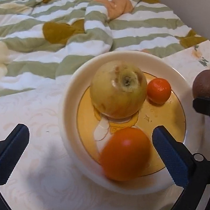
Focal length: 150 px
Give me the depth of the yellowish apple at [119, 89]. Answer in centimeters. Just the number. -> 15.1
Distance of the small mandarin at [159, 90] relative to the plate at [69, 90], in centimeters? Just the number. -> 12.1
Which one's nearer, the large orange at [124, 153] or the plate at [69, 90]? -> large orange
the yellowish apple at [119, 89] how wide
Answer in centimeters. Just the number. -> 6.7
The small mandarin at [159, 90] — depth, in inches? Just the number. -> 7.3
